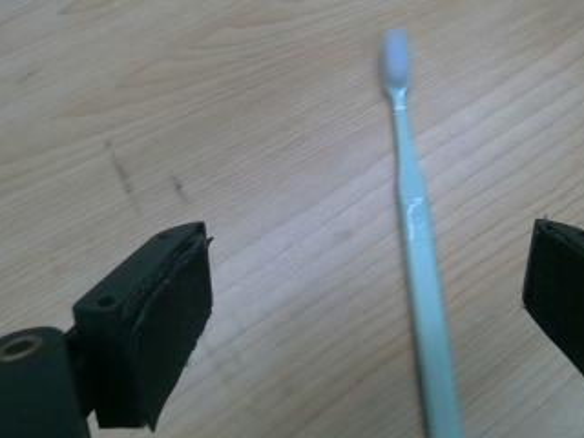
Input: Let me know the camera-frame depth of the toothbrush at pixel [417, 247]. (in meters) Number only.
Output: 0.17
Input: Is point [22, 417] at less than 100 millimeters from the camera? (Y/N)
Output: Y
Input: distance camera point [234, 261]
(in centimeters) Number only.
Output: 18
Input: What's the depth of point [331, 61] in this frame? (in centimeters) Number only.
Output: 20
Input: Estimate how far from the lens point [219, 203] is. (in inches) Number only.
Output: 7
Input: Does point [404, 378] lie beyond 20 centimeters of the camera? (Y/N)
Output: N
